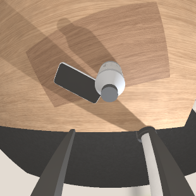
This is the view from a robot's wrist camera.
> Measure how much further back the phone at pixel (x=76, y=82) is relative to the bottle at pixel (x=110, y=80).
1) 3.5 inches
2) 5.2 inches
2
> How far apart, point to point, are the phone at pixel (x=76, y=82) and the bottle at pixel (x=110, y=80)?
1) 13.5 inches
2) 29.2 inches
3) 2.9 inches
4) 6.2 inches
4
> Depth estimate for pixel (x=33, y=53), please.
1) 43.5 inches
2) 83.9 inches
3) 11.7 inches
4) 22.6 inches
3
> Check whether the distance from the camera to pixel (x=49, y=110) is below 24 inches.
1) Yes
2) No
1
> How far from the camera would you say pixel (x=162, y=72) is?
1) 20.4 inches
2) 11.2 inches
2
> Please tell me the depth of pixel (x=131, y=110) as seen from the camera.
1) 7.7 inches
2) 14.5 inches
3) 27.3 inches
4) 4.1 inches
2
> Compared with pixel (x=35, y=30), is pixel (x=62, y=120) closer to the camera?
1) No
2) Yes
1
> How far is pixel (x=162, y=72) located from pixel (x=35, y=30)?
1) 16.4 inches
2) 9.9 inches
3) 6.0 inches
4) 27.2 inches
1
